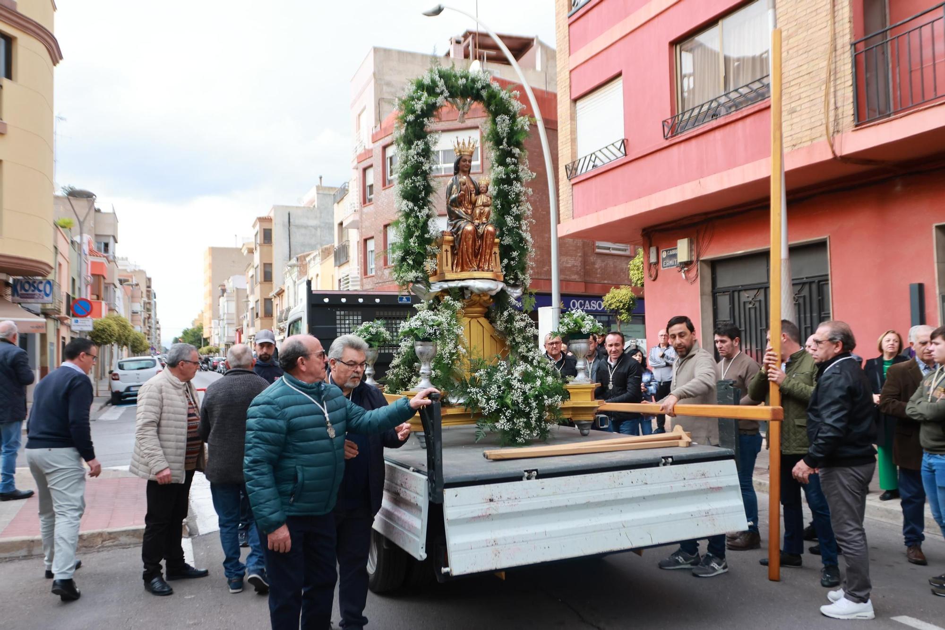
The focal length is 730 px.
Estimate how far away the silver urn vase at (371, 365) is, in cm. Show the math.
Opposite edges: (371, 347), (372, 385)
Real span ≈ 34.1 cm
Span in the image = √((372 − 371)² + (385 − 347)²) = 38 px
Depth = focal length × real span ÷ span in the image = 730 × 34.1 ÷ 38 = 655.1 cm
